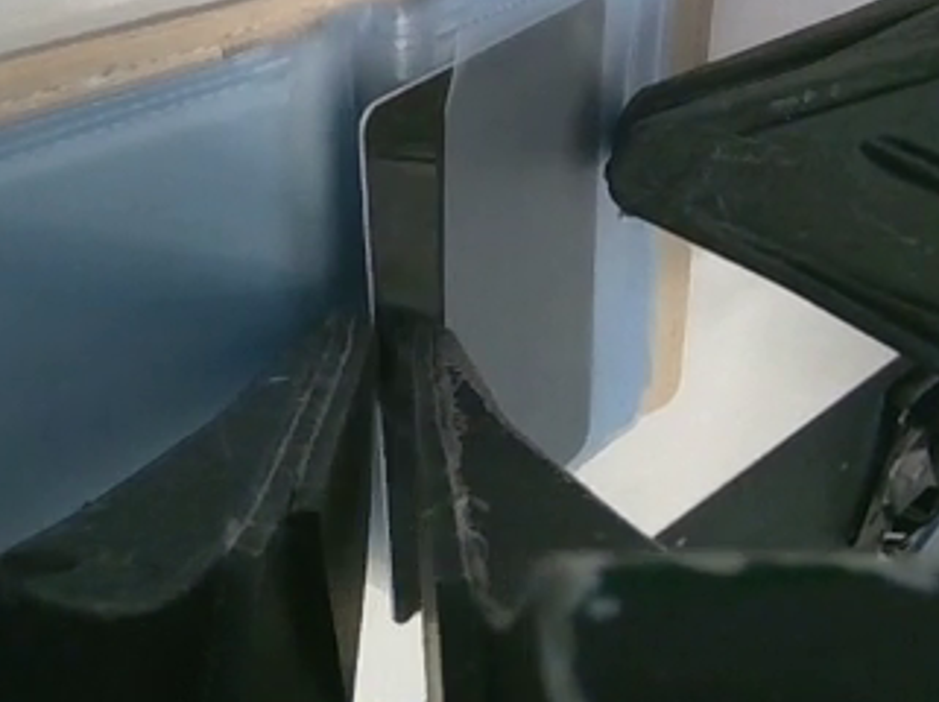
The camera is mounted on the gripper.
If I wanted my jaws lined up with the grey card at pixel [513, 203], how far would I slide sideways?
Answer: 18 millimeters to the right
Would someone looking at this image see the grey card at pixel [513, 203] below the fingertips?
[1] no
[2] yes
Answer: [1]
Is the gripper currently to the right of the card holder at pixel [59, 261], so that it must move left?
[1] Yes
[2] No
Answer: [1]
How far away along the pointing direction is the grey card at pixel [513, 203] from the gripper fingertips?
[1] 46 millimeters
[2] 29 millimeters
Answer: [2]
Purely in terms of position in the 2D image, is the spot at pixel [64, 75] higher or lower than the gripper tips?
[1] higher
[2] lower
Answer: [1]
